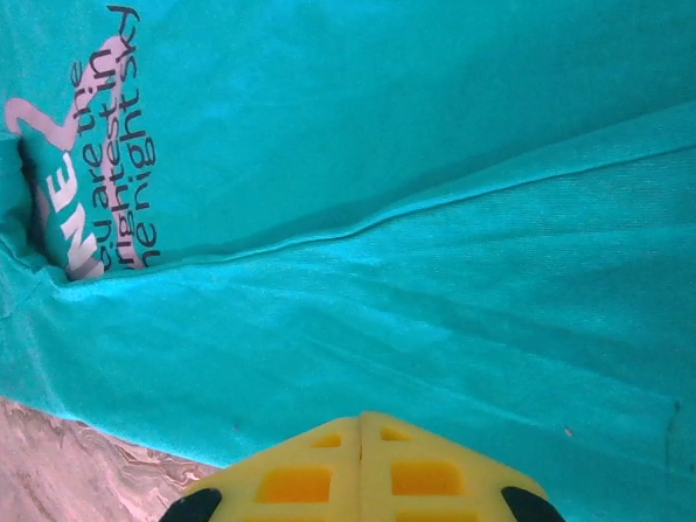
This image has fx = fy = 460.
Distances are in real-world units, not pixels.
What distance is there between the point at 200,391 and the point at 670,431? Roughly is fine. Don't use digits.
Seventeen centimetres
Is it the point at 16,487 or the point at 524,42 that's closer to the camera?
The point at 524,42
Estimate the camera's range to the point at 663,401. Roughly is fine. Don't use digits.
Eleven centimetres
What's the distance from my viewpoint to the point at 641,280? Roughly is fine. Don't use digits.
Eleven centimetres
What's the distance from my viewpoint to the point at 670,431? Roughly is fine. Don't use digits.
Eleven centimetres
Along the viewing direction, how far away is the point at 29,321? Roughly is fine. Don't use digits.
Twenty-nine centimetres
